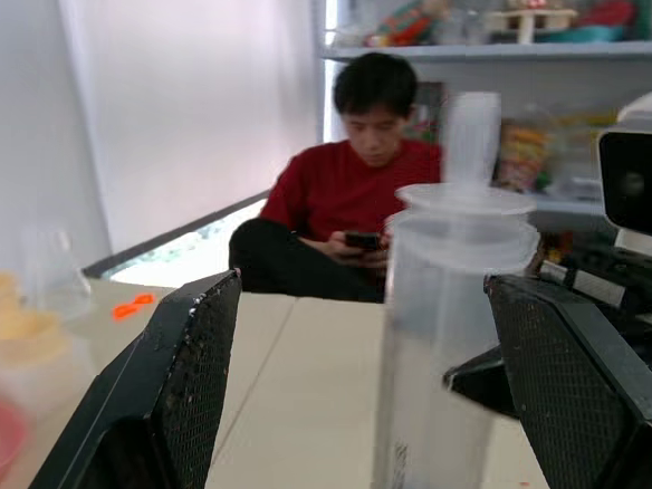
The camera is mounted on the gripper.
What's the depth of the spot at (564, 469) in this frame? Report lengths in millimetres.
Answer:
71
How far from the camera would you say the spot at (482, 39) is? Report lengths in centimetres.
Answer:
134.4
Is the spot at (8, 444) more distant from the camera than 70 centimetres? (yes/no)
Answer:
no
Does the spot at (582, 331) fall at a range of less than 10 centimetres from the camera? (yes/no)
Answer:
yes
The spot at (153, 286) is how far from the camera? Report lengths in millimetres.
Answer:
672
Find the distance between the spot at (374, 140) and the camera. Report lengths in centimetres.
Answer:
104.0
